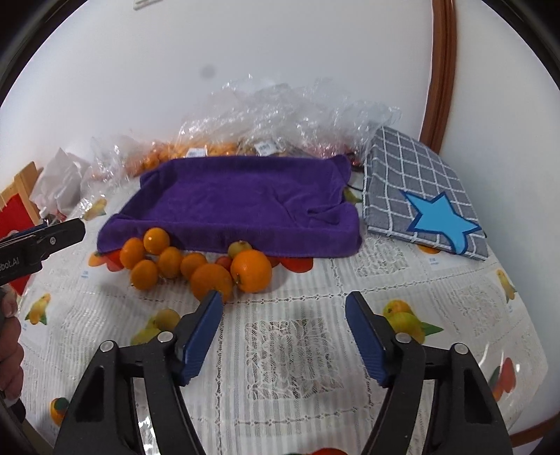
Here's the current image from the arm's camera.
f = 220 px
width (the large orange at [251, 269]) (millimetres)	40
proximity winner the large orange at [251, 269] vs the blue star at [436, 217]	large orange
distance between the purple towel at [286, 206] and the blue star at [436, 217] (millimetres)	246
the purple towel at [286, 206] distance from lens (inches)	12.3
